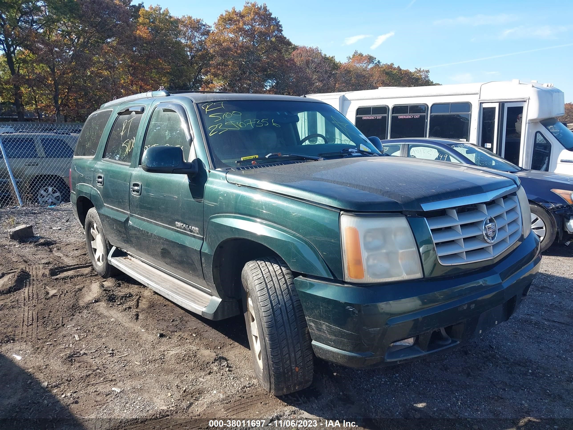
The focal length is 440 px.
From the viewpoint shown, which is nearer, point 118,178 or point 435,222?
point 435,222

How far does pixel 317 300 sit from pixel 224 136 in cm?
167

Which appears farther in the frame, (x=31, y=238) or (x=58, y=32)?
(x=58, y=32)

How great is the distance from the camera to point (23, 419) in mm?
2779

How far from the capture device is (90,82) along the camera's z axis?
24.6m

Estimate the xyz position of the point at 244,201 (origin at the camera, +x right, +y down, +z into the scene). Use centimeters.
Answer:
(-27, -9, 288)

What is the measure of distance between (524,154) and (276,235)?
31.4ft

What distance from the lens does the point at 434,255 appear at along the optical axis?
2402 mm

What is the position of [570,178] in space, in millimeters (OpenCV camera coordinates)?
(4148, -531, 6492)

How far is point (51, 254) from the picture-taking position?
21.3ft

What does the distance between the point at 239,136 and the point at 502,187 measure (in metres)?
1.95

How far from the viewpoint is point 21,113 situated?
85.1 ft

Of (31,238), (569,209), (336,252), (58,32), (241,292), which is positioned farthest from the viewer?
(58,32)

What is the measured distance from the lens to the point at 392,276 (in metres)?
2.34

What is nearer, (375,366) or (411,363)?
(375,366)

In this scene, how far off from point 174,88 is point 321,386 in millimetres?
32693

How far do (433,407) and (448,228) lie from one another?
47.0 inches

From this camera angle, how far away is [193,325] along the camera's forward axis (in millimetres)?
4129

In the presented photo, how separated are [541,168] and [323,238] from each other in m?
9.52

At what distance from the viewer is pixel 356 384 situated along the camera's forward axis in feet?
10.3

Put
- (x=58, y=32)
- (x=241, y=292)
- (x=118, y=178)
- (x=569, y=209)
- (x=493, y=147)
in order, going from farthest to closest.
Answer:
(x=58, y=32) → (x=493, y=147) → (x=569, y=209) → (x=118, y=178) → (x=241, y=292)

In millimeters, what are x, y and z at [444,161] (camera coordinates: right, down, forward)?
(1306, -441, 3680)

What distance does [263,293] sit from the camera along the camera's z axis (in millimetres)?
2664
